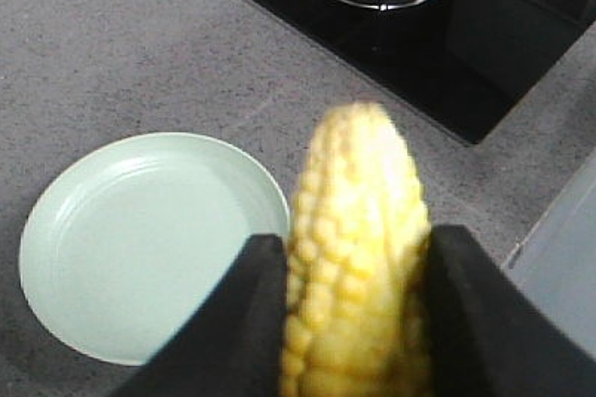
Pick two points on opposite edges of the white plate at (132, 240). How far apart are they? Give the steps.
Physical span ~ 18.9 cm
Opposite edges: (41, 322), (237, 148)
Apparent span = sqrt((237 - 41)**2 + (322 - 148)**2) = 262 px
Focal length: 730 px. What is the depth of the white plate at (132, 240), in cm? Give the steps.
Depth = focal length * physical span / apparent span = 730 * 18.9 / 262 = 52.7 cm
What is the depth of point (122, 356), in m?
0.485
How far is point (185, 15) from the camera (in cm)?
73.8
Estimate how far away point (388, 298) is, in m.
0.107
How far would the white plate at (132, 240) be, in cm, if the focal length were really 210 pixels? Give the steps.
Depth = focal length * physical span / apparent span = 210 * 18.9 / 262 = 15.1 cm
